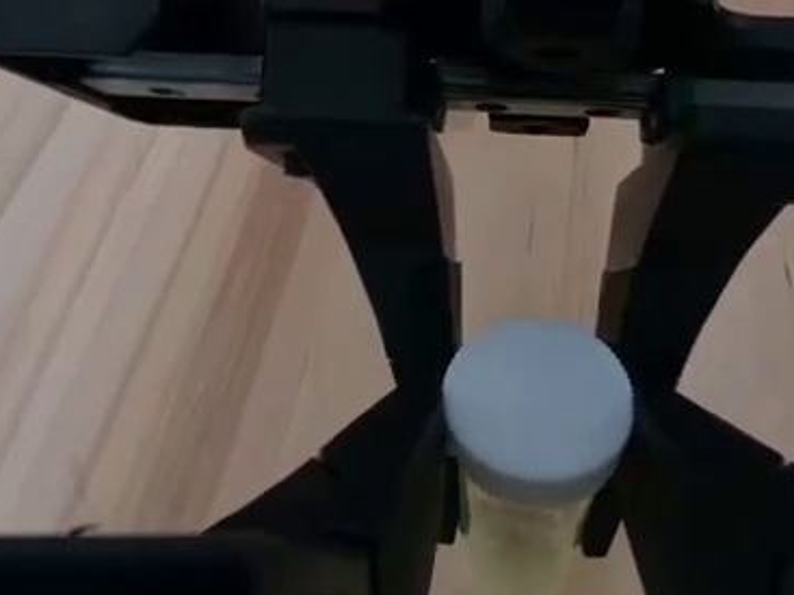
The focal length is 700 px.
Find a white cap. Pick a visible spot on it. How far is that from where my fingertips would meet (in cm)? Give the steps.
Where the fingertips would meet: at (540, 414), depth ≈ 11.0 cm
White cap: at (537, 381), depth ≈ 9.7 cm
Ahead = object depth - fingertip depth = 9.7 - 11.0 = -1.3 cm
Right of the fingertips ≈ -0.2 cm
Down from the fingertips ≈ -0.7 cm
Distance = √(ahead² + right² + down²) = √((-1.3)² + (-0.2)² + (-0.7)²) = 1.5 cm
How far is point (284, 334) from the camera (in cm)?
27.4
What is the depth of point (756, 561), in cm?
6.3
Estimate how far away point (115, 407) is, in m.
0.263
